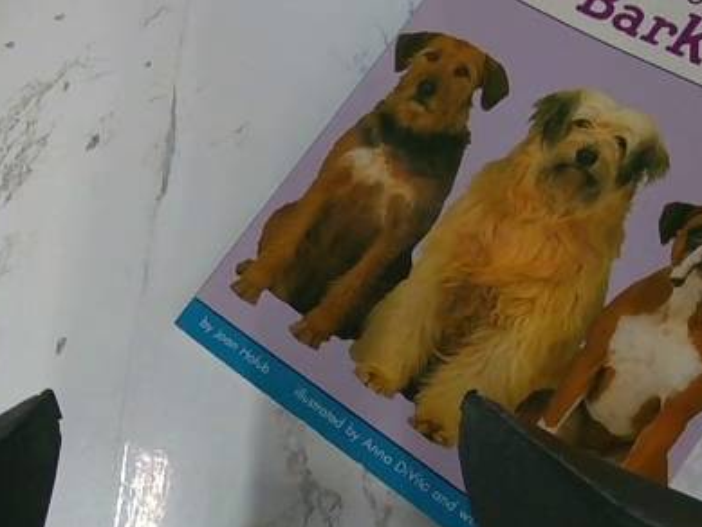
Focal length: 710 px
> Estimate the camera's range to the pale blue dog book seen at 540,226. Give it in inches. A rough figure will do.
9
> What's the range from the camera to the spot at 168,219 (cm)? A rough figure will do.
25
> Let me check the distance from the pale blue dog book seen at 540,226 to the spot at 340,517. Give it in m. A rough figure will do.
0.11
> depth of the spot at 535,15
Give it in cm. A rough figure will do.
26
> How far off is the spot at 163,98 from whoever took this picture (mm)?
267
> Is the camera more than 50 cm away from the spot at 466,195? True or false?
False
